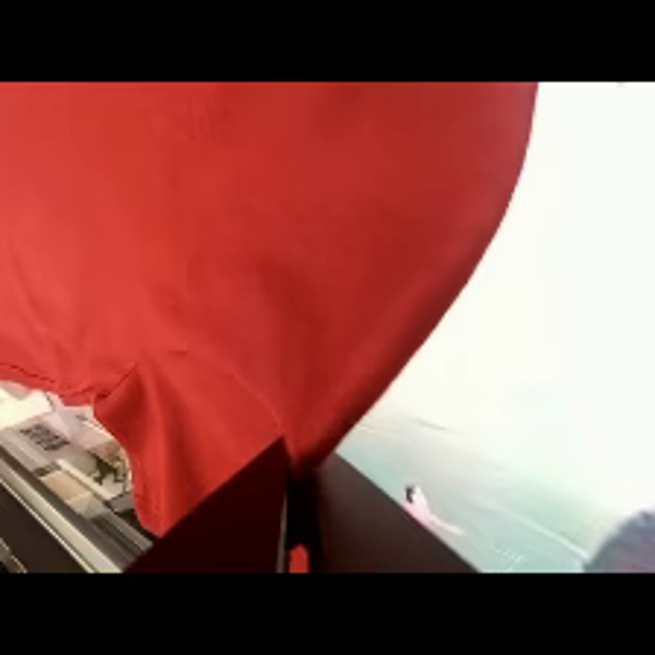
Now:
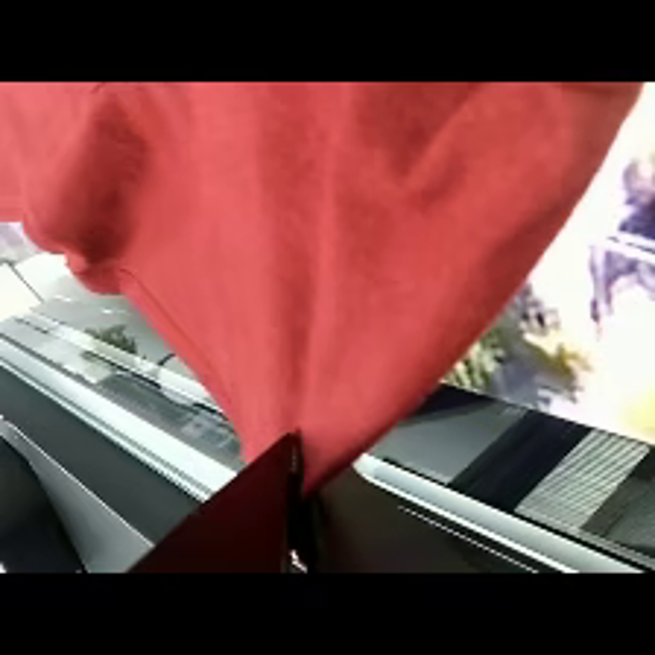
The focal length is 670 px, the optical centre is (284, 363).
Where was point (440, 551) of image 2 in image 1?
on the gripper
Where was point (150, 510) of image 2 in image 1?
out of view
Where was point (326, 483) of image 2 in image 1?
on the gripper
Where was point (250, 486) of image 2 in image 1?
on the gripper
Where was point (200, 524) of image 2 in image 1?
on the gripper
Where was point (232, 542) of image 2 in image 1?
on the gripper
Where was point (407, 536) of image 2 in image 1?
on the gripper
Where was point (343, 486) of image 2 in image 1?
on the gripper
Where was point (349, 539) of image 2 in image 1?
on the gripper
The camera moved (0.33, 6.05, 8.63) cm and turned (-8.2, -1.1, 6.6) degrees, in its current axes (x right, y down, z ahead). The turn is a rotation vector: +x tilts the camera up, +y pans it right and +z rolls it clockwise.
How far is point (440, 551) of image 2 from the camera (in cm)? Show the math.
Same point in image 1: it moves with the camera, so can't triangulate
Depth by eye ≈ 10.6 cm
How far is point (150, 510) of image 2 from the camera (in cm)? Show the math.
Same point in image 1: out of view, so can't triangulate
Depth by eye ≈ 38.6 cm
